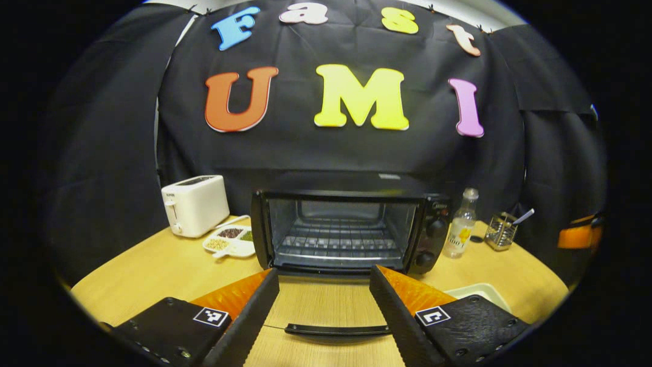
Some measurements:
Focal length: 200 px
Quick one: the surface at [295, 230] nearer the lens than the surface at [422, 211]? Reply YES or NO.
NO
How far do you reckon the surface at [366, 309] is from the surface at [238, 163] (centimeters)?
About 62.3 cm
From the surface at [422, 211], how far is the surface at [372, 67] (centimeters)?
About 63.4 cm
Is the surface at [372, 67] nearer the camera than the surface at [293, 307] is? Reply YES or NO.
NO
